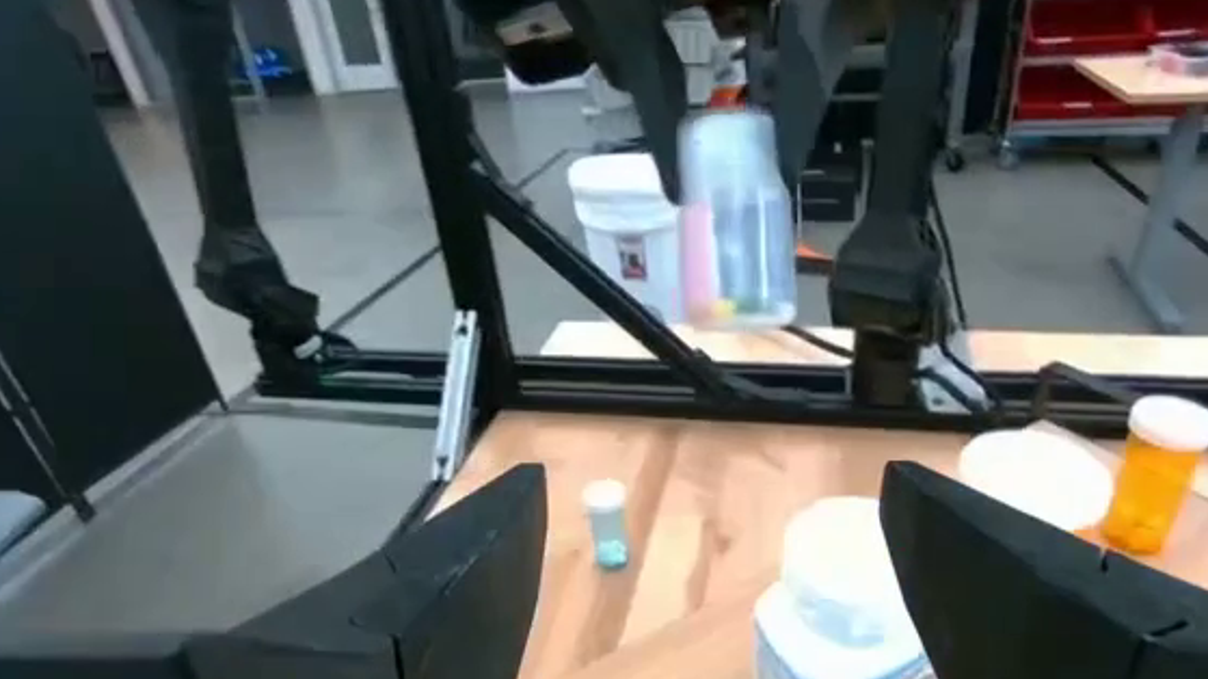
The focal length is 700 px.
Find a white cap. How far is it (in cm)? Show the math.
Location: (1172, 422)
Endpoints: (1165, 448), (1182, 399)
Apparent span = √((1182 − 1165)² + (448 − 399)²) = 52 px
Actual span ≈ 2.0 cm
Depth = focal length × actual span ÷ apparent span = 700 × 2.0 ÷ 52 = 26.9 cm
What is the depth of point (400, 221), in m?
3.746
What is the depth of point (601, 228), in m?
2.334
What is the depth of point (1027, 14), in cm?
345.6
